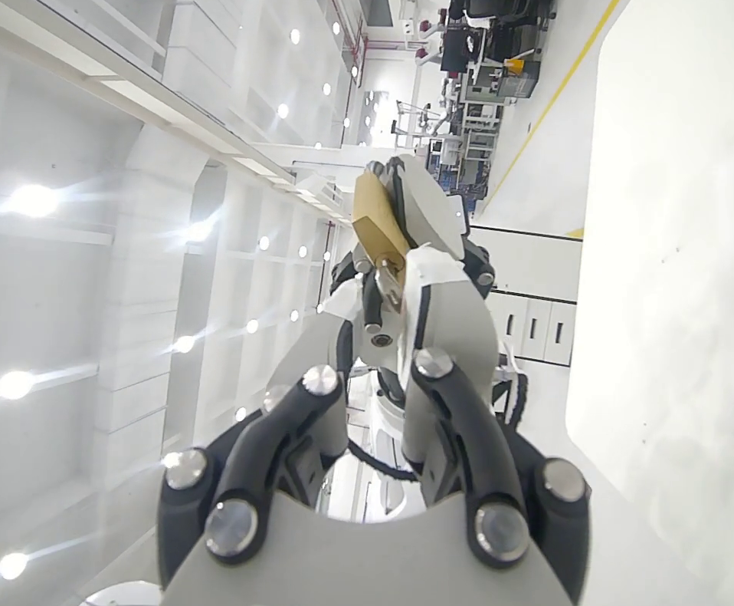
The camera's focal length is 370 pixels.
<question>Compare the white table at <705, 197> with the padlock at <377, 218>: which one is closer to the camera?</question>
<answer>The padlock sits closer.</answer>
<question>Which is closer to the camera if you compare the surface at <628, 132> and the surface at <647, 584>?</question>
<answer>Closer: the surface at <628, 132></answer>
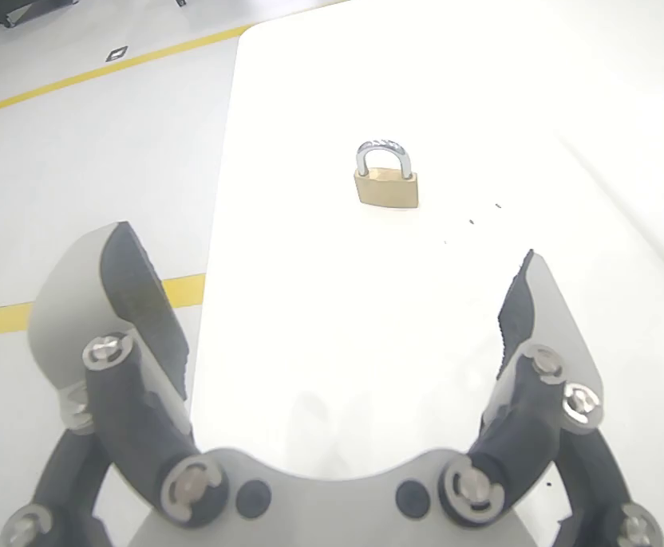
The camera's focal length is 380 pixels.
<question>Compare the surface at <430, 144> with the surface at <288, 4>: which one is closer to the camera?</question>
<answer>The surface at <430, 144> sits closer.</answer>
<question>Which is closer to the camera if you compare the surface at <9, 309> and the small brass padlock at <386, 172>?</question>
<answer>Closer: the small brass padlock at <386, 172></answer>
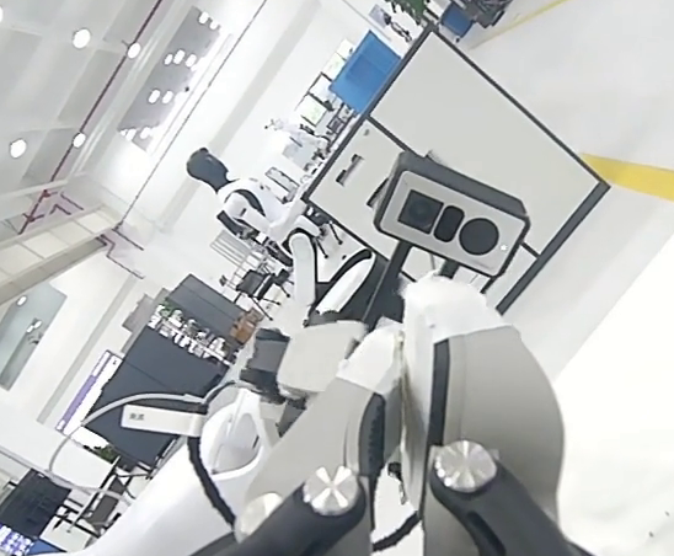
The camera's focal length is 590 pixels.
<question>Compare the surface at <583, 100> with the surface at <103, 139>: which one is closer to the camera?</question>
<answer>The surface at <583, 100> sits closer.</answer>
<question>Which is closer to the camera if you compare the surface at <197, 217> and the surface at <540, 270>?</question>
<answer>Closer: the surface at <540, 270></answer>
